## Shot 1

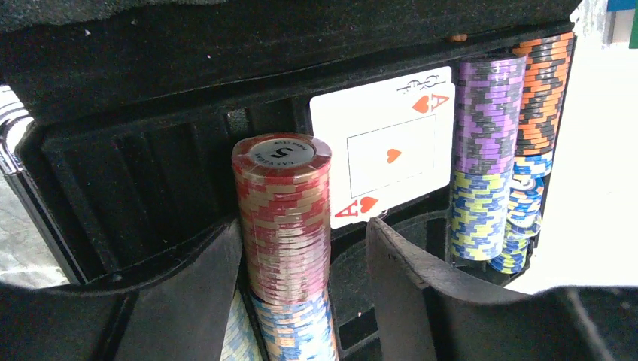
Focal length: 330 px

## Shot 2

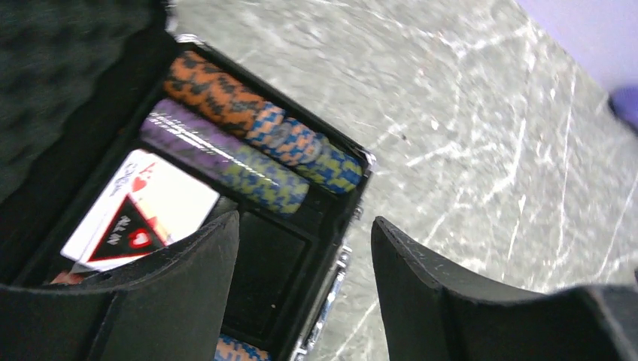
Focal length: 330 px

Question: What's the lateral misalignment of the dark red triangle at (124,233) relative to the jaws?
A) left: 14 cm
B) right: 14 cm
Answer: A

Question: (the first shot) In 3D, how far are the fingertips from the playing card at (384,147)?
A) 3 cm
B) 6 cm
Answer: B

